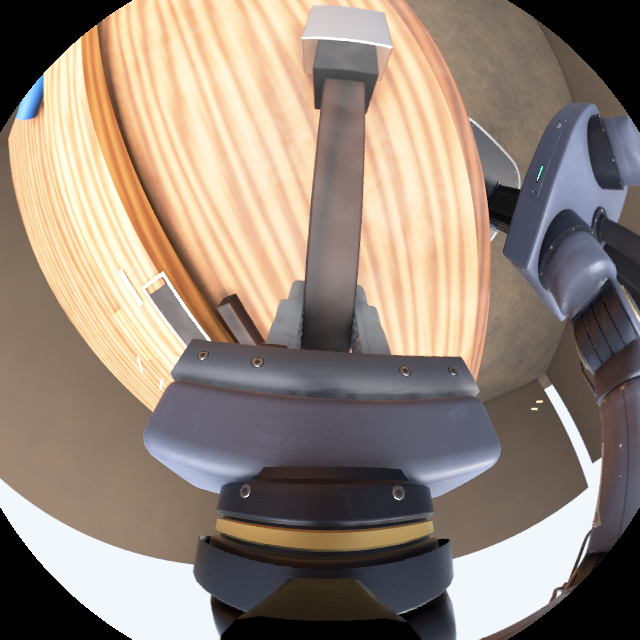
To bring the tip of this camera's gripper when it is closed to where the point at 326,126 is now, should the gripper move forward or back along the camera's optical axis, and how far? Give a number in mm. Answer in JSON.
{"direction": "back", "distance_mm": 60}

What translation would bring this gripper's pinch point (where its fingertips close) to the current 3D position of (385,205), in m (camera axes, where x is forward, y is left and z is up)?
(0.075, -0.074, 0.120)

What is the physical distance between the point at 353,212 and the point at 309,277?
45 millimetres

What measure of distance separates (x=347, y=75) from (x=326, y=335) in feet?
0.609

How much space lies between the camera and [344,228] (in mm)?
117

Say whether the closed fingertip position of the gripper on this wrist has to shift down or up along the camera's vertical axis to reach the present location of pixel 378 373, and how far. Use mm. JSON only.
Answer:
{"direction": "down", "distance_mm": 37}

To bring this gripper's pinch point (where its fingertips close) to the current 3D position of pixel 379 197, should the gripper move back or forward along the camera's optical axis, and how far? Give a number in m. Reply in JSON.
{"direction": "forward", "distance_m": 0.070}

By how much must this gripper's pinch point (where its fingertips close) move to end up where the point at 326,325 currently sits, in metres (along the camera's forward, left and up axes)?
(-0.035, 0.002, -0.022)

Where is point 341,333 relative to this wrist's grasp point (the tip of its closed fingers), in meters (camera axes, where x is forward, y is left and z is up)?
(-0.034, -0.007, -0.027)

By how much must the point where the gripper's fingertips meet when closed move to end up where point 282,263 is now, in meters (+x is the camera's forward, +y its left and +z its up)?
(0.126, 0.055, 0.057)

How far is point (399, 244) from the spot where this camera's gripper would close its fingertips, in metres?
0.163

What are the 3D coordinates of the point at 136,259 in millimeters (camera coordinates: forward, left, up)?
(209, 233, 77)

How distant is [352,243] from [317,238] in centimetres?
2.0

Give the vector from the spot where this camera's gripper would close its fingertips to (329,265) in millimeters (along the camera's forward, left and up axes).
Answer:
(-41, 0, 11)

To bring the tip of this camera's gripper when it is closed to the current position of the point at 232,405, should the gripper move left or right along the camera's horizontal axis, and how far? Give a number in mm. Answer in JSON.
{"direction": "left", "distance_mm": 30}

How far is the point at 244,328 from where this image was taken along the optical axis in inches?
12.50

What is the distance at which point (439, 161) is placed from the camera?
0.644 feet

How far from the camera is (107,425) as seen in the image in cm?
100.4

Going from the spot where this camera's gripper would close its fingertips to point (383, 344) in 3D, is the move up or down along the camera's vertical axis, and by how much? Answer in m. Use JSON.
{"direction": "down", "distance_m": 0.031}

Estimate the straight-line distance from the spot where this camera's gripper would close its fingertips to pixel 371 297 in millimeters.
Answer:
167
